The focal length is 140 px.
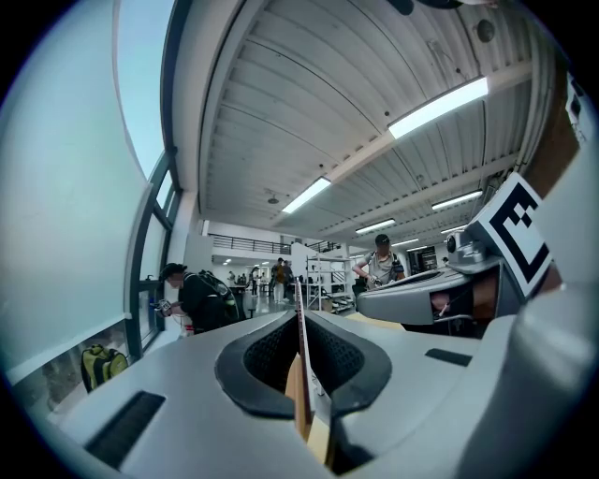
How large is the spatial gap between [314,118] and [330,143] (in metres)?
0.418

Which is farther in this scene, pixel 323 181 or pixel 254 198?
pixel 254 198

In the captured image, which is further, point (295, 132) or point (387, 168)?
point (387, 168)

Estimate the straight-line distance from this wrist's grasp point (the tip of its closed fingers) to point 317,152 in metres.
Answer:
2.113

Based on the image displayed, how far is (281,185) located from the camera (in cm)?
245.4

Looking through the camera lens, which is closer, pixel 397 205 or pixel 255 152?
pixel 255 152

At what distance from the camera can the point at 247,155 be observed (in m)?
1.745

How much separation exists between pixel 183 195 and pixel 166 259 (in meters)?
1.067

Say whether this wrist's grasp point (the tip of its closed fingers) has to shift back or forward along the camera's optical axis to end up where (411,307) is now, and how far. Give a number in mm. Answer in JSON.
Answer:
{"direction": "back", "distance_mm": 22}

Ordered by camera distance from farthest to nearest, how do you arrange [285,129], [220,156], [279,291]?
[279,291] > [220,156] > [285,129]

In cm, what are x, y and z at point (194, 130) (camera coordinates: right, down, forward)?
(-103.9, -115.6, 100.3)

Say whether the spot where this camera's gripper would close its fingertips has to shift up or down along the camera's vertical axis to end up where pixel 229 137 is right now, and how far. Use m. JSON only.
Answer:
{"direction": "up", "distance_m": 1.393}

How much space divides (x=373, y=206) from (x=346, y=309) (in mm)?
3397

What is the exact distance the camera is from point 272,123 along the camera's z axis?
1.297 metres

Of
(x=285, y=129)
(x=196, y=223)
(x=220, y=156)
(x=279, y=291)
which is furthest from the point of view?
(x=279, y=291)

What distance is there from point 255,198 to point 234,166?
0.953 m

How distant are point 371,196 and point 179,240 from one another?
363.7cm

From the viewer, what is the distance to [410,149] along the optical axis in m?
1.480

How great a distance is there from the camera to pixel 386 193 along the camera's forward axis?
2.605 m

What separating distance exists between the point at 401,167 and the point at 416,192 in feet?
3.408

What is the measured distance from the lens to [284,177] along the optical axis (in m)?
2.235

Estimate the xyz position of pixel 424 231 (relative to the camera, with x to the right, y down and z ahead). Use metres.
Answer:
(5.048, -0.530, 4.506)

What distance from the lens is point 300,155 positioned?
70.40 inches

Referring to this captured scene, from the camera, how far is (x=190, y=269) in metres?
1.775

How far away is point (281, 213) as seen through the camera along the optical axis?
346.4 centimetres

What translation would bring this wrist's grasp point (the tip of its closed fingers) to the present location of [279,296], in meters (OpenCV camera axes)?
(-0.641, 1.762, 4.702)

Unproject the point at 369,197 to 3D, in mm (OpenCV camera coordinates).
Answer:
(1575, -1032, 2825)
